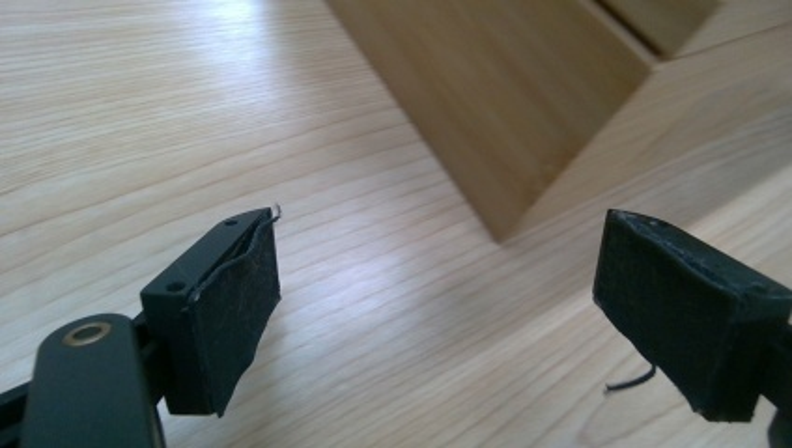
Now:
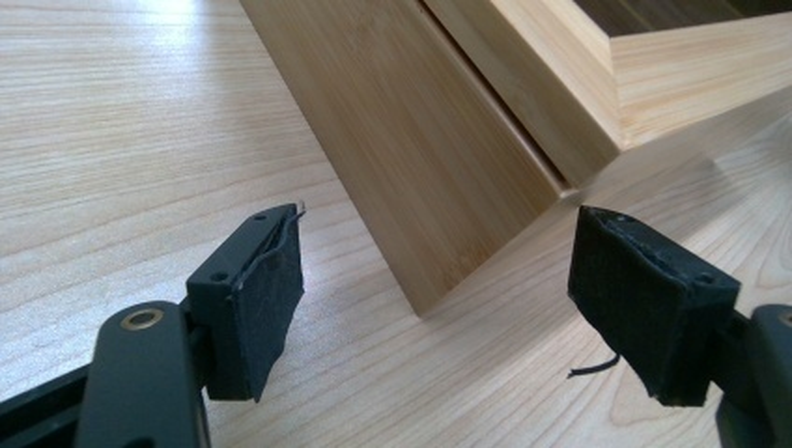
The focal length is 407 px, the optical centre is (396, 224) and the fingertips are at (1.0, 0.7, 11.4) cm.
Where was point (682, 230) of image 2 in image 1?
[758, 170]
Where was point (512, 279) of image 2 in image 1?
[588, 211]
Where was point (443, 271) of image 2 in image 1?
[524, 186]
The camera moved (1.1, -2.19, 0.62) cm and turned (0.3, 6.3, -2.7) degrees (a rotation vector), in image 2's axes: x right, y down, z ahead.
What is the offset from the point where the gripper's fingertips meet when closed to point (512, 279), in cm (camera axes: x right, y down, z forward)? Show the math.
In image 1: (588, 211)
Lens distortion: small
With the camera's turn undone = (588, 211) rotated by (-0.3, -6.3, 2.7) degrees = (536, 221)
Shift in y = 221 - 279 = -58 px
Pixels from centre = 221 - 224 = -3 px
Depth = (focal length · move down - pixels from centre · move ahead) / shift = (407 · (-2.19) - (-3) · 0.62) / (-58) = (-891.33 - (-1.86)) / (-58) = -889.47 / (-58) = 15.3 cm
Right of the camera = (x - centre x) · depth / focal length = (512 - 396) · 15.3 / 407 = 4.4 cm
Down from the camera = (y - centre y) · depth / focal length = (279 - 224) · 15.3 / 407 = 2.1 cm
Offset = (right, down, depth) - fingertips = (4.4, 2.1, 15.3) - (1.0, 0.7, 11.4) = (3.4, 1.4, 3.9) cm
Between the fingers? no
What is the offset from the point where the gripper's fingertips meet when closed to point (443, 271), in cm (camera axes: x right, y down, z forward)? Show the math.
In image 1: (524, 186)
Lens distortion: small
With the camera's turn undone = (524, 186) rotated by (-0.3, -6.3, 2.7) degrees = (478, 194)
Shift in y = 194 - 271 = -77 px
Pixels from centre = 194 - 224 = -30 px
Depth = (focal length · move down - pixels from centre · move ahead) / shift = (407 · (-2.19) - (-30) · 0.62) / (-77) = (-891.33 - (-18.6)) / (-77) = -872.73 / (-77) = 11.3 cm
Right of the camera = (x - centre x) · depth / focal length = (443 - 396) · 11.3 / 407 = 1.3 cm
Down from the camera = (y - centre y) · depth / focal length = (271 - 224) · 11.3 / 407 = 1.3 cm
Offset = (right, down, depth) - fingertips = (1.3, 1.3, 11.3) - (1.0, 0.7, 11.4) = (0.3, 0.6, -0.1) cm
Between the fingers? yes
